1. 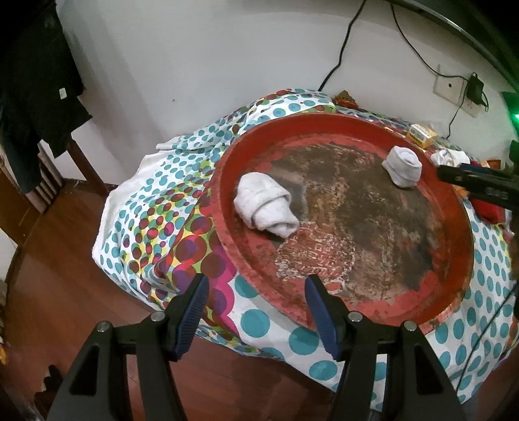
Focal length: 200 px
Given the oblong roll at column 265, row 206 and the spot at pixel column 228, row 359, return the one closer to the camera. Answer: oblong roll at column 265, row 206
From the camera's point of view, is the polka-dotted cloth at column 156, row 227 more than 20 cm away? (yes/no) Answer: Yes.
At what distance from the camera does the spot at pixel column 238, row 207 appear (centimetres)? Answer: 18.7
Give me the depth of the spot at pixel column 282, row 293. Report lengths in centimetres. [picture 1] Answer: 15.7
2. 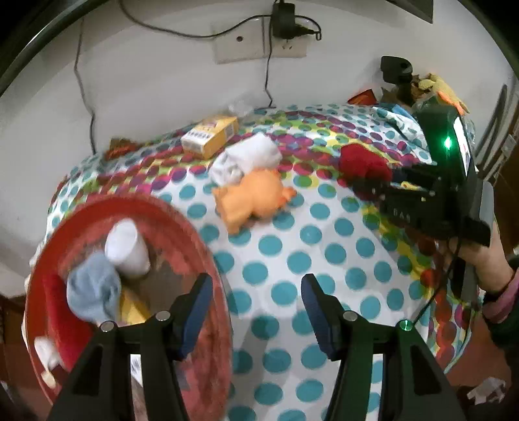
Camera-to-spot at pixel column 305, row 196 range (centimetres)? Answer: 23.3
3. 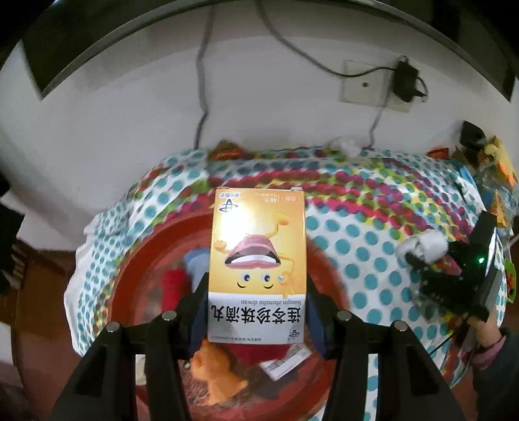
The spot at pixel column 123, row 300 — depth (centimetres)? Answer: 23.4
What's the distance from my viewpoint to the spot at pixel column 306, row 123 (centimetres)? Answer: 34.3
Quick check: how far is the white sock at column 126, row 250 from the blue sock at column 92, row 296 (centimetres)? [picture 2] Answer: 5.7
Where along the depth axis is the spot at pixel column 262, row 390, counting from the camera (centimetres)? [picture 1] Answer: 56.4
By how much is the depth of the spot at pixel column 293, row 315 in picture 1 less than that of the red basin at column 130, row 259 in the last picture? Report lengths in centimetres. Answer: 13.9
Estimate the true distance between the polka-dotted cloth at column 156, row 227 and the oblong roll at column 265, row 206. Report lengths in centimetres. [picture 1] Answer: 25.5
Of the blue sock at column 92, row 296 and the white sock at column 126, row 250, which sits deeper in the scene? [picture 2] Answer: white sock
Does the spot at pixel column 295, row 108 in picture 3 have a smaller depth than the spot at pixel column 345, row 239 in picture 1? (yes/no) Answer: No.
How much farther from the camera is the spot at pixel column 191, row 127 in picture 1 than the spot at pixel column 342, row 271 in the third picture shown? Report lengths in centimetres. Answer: 33.4
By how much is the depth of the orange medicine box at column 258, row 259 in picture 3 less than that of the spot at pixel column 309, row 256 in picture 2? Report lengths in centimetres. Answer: 9.2
